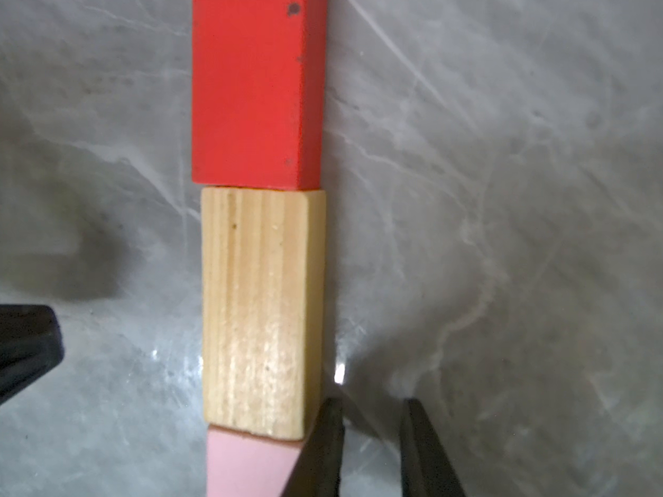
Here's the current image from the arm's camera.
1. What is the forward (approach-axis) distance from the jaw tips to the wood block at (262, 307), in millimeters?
8 millimeters from the fingertips.
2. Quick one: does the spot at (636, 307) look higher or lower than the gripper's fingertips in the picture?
The spot at (636, 307) is higher in the picture.
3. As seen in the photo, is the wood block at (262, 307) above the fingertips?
Yes.
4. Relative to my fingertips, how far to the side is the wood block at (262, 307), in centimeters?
I'd say 2.8 centimeters to the left.
